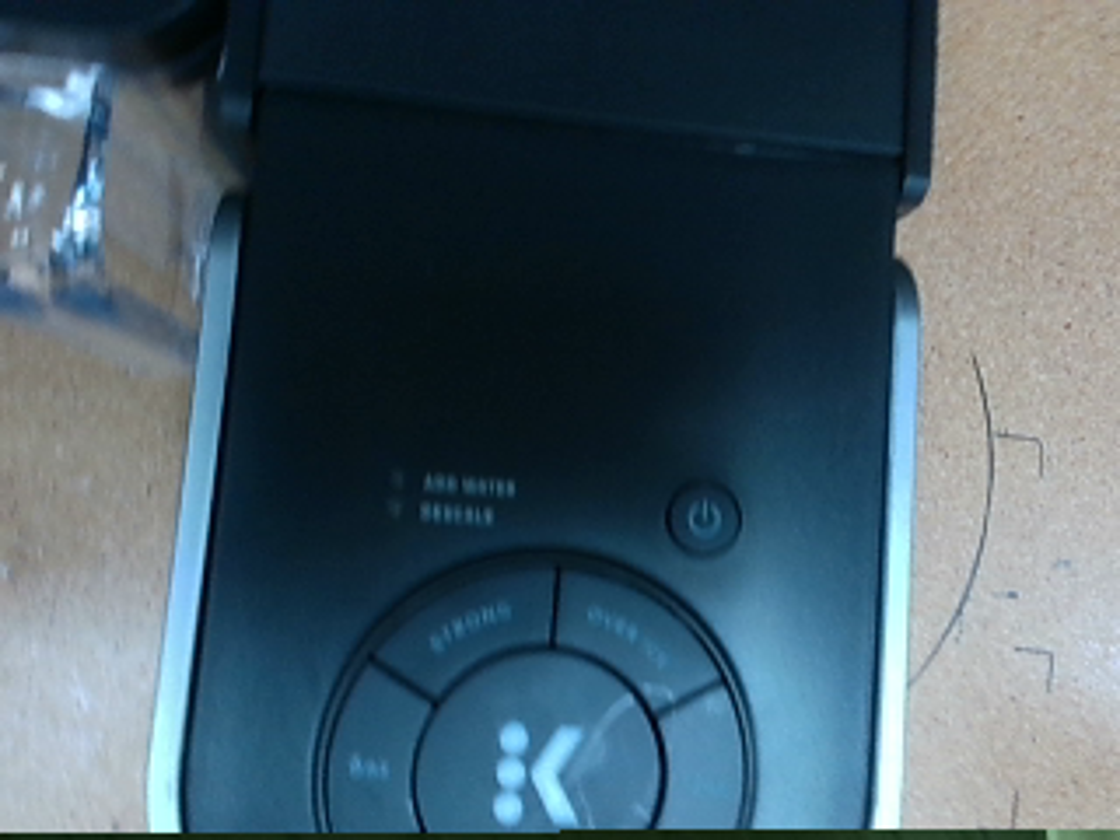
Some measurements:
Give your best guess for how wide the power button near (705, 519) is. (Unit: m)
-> 0.012 m
